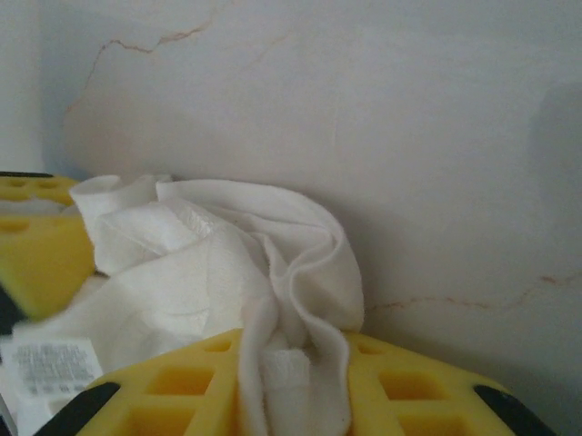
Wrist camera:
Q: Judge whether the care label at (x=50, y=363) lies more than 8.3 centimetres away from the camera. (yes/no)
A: yes
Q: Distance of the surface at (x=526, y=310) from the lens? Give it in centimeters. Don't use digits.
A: seven centimetres
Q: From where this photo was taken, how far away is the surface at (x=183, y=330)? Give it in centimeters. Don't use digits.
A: eleven centimetres
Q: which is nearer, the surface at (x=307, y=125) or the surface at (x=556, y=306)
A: the surface at (x=556, y=306)
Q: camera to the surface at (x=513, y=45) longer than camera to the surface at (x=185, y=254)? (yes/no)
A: no
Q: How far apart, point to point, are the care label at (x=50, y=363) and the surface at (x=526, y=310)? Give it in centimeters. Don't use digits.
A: fourteen centimetres
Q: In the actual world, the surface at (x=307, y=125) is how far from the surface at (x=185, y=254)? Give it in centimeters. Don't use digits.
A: five centimetres
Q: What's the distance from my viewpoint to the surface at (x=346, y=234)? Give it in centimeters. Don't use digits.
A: nine centimetres
